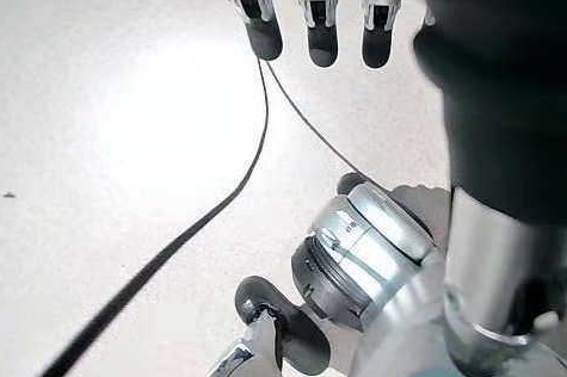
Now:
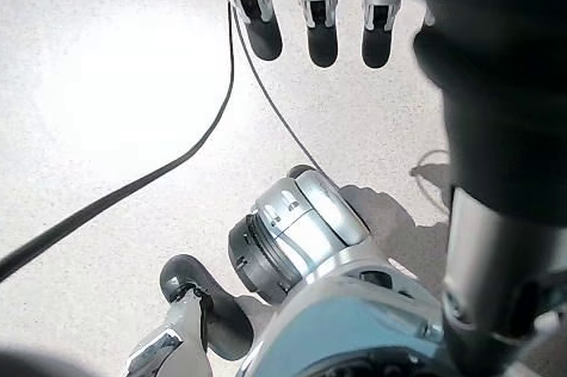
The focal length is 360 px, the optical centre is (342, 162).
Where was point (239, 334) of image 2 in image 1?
[316, 348]
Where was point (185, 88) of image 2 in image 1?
[228, 118]
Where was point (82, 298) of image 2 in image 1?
[168, 330]
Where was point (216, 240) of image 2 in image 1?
[280, 259]
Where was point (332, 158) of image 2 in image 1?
[379, 161]
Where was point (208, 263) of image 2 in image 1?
[276, 281]
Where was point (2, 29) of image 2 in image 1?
[57, 92]
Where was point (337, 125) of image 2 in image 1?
[379, 128]
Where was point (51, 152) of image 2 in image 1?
[119, 198]
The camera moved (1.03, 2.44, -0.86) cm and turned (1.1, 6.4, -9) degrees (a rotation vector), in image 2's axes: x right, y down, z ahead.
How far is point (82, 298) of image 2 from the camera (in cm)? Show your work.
Same point in image 1: (168, 330)
Lens distortion: small
Without the rotation = (168, 330) rotated by (-1.1, -6.4, 9) degrees = (86, 315)
Shift in y = 315 − 298 = 17 px
Pixels from centre = 315 − 162 = 153 px
Depth = (focal length × move down − pixels from centre × move ahead) ÷ shift = (360 × 2.44 − 153 × (-0.86)) ÷ 17 = (878.4 − (-131.58)) ÷ 17 = 1009.98 ÷ 17 = 59.4 cm
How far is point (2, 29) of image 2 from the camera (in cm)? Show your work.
Same point in image 1: (57, 92)
Lens distortion: too large to triangulate
Depth ≈ 59.1 cm
